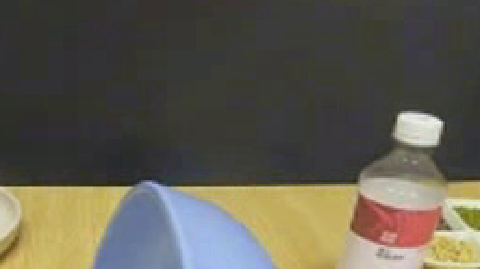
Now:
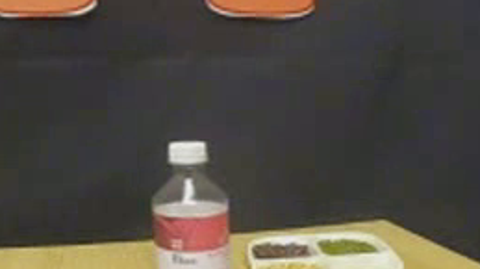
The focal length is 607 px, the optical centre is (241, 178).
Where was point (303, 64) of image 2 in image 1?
[445, 4]
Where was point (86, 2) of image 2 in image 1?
out of view
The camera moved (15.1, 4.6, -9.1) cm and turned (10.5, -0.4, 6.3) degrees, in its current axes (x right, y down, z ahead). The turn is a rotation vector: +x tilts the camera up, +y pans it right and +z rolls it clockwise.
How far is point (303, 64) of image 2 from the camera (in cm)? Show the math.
In image 1: (445, 4)
Lens distortion: too large to triangulate
Estimated depth: about 79.9 cm
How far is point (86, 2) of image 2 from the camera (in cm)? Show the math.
In image 1: out of view, so can't triangulate
Estimated depth: about 71.7 cm
